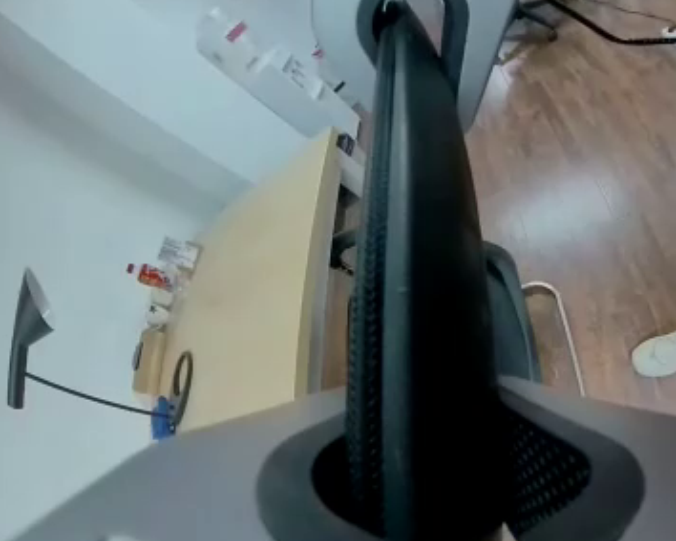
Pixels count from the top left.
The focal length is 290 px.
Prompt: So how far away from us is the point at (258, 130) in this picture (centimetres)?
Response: 158.2 centimetres.

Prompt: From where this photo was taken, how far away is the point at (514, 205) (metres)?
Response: 0.989 metres.

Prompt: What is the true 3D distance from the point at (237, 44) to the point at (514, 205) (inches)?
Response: 74.1 inches.

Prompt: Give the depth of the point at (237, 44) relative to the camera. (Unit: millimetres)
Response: 1545 millimetres.

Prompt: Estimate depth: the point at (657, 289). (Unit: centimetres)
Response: 51.9 centimetres.

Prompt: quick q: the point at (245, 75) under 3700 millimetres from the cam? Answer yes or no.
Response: Yes.

